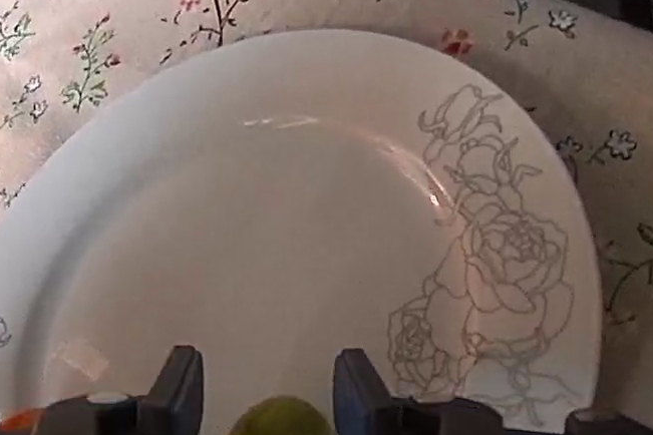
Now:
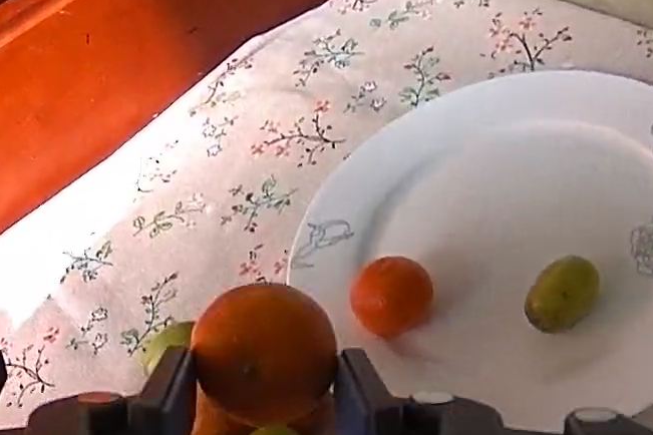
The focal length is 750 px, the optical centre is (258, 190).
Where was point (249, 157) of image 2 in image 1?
out of view
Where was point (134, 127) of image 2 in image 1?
out of view
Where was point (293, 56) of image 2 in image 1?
out of view
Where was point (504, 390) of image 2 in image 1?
out of view
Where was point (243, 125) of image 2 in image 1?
out of view
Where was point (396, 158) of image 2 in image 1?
[31, 209]
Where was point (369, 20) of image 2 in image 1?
out of view
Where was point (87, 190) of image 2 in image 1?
out of view
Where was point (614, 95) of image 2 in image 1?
[314, 80]
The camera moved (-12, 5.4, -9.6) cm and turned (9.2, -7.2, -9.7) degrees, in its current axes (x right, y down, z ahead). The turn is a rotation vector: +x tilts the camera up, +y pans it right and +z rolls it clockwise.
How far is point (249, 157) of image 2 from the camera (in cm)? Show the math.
Match in image 1: out of view, so can't triangulate
Depth by eye ≈ 43.8 cm
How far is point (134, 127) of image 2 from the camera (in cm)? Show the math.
Match in image 1: out of view, so can't triangulate
Depth by eye ≈ 51.4 cm
